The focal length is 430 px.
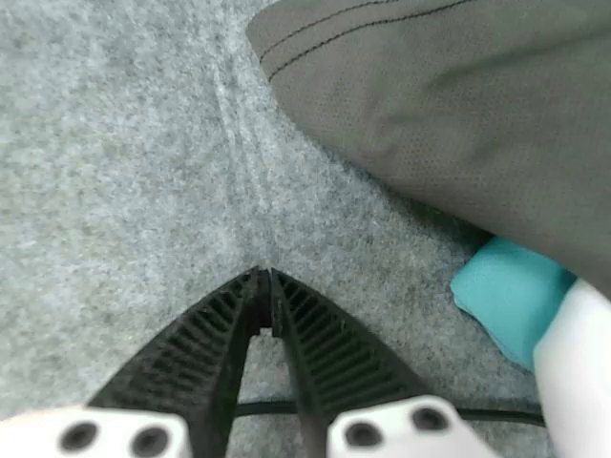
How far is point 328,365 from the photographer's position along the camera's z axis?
9.6 centimetres

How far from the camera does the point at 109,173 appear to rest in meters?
0.15

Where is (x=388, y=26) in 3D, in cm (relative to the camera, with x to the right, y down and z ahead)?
(3.1, -6.9, 15.3)

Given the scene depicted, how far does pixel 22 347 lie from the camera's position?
0.479 ft

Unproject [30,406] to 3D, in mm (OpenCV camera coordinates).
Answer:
(-90, 62, 144)

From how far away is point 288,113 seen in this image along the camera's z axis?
0.16 m

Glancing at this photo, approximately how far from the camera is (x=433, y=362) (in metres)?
0.17

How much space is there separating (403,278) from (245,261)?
64 mm

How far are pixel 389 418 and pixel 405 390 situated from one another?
0.035 ft

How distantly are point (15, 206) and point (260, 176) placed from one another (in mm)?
82

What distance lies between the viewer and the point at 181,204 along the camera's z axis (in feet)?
0.50

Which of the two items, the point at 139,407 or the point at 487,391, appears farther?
the point at 487,391

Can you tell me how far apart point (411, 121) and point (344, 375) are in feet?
0.31

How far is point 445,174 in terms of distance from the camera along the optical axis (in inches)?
5.86

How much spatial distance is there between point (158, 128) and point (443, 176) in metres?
0.10

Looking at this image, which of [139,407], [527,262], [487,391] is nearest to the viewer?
[139,407]

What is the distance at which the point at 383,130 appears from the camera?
0.493 ft

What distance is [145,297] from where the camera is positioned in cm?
15.1

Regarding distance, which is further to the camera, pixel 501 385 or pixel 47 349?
pixel 501 385

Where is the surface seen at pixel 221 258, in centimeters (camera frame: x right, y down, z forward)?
(-2.8, 1.3, 15.4)

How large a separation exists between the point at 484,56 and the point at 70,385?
0.598 feet

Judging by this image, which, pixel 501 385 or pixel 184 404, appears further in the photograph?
pixel 501 385

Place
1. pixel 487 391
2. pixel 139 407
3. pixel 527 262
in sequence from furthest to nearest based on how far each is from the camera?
pixel 487 391 > pixel 527 262 > pixel 139 407
